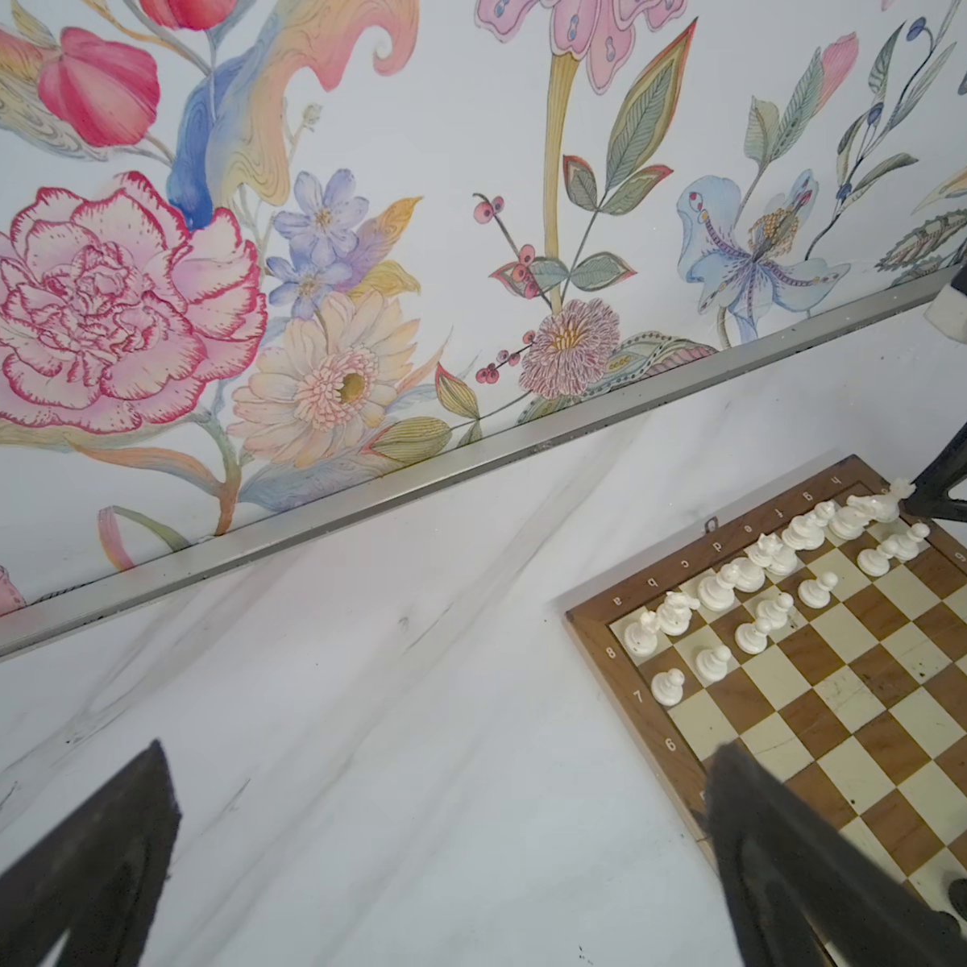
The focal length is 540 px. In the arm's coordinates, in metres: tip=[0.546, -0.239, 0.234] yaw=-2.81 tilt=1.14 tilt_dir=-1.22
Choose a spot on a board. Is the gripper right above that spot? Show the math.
Board: pixel (919, 707)
Going straight down, the gripper lands at: (460, 882)
Offset right in the image ≈ 0.243 m
Offset up in the image ≈ 0.064 m
Image right, in the arm's axes = (cos(yaw), sin(yaw)) = (cos(-2.81), sin(-2.81)) = (-0.946, -0.326)
Image up, in the arm's axes = (-sin(yaw), cos(yaw)) = (0.326, -0.946)
Move = offset right · image right + offset up · image up = 0.243 · (-0.946, -0.326) + 0.064 · (0.326, -0.946) = (-0.209, -0.140) m
Target = tip + move = (0.546, -0.239) + (-0.209, -0.140) = (0.337, -0.379) m
Distance to move = √((-0.209)² + (-0.140)²) = 0.252 m
Lined up (within 0.02 m)? 0.252 ≥ 0.02, so no
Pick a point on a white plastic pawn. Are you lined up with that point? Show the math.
White plastic pawn: pixel (752, 639)
Going straight down, the gripper lands at: (460, 882)
Offset right in the image ≈ 0.169 m
Offset up in the image ≈ 0.100 m
Image right, in the arm's axes = (cos(yaw), sin(yaw)) = (cos(-2.81), sin(-2.81)) = (-0.946, -0.326)
Image up, in the arm's axes = (-sin(yaw), cos(yaw)) = (0.326, -0.946)
Move = offset right · image right + offset up · image up = 0.169 · (-0.946, -0.326) + 0.100 · (0.326, -0.946) = (-0.127, -0.150) m
Target = tip + move = (0.546, -0.239) + (-0.127, -0.150) = (0.419, -0.389) m
Distance to move = √((-0.127)² + (-0.150)²) = 0.197 m
Lined up (within 0.02 m)? 0.197 ≥ 0.02, so no
